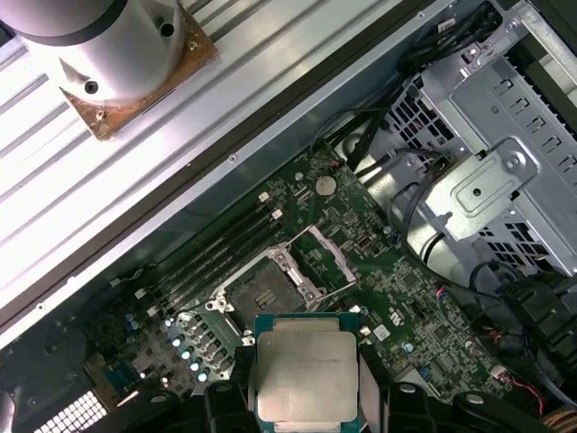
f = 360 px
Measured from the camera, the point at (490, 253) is 14 in away.
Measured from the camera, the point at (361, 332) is 13 in away.
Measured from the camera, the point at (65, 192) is 15 in away.
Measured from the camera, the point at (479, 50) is 10 in away.
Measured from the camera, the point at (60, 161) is 15 in away.
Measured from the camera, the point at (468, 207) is 11 in away.
